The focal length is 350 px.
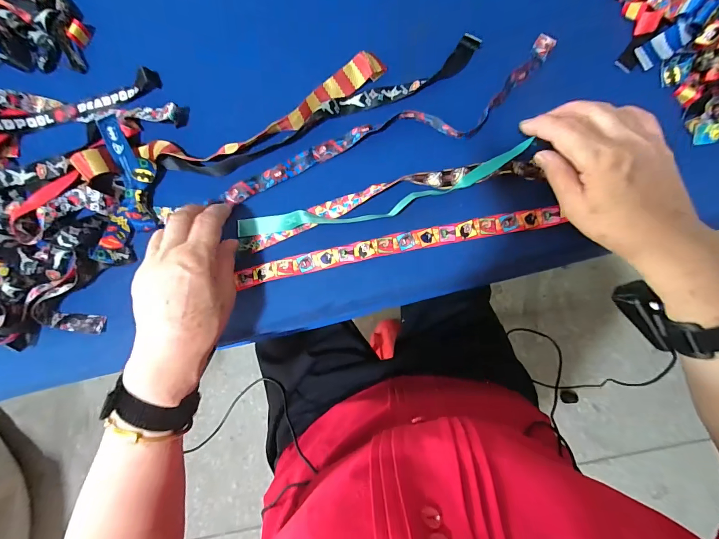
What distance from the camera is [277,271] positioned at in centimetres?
36.4

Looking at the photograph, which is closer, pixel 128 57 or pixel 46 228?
pixel 46 228

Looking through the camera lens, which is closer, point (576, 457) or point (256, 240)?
point (256, 240)

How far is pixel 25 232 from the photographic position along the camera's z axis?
371 mm

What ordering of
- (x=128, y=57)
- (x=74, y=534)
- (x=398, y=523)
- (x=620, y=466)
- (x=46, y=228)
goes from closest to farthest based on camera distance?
1. (x=398, y=523)
2. (x=74, y=534)
3. (x=46, y=228)
4. (x=128, y=57)
5. (x=620, y=466)

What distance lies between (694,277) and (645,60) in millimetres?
263

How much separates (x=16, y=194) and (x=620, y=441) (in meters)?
1.428

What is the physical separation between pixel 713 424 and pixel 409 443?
276 mm

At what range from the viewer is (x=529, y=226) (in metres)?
0.359

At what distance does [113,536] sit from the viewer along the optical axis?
0.868ft

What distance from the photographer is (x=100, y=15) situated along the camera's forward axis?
0.407 meters

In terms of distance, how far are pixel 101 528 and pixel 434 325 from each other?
49.1 centimetres

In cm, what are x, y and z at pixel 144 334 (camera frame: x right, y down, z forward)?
(-17.4, 5.2, 28.3)

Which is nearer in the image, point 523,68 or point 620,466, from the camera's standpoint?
point 523,68

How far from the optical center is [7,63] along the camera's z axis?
0.390 metres

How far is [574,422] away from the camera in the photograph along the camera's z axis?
42.07 inches

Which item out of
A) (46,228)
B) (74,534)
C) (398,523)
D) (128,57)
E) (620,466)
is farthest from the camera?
(620,466)

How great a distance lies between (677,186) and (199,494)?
123.2 centimetres

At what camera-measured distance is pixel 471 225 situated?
0.362m

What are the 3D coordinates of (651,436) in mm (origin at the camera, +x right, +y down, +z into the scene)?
(812, 465, 968)

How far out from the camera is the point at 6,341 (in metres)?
0.357

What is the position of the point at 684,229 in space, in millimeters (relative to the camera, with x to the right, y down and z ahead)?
(248, -30, 265)

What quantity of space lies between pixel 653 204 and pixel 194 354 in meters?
0.379
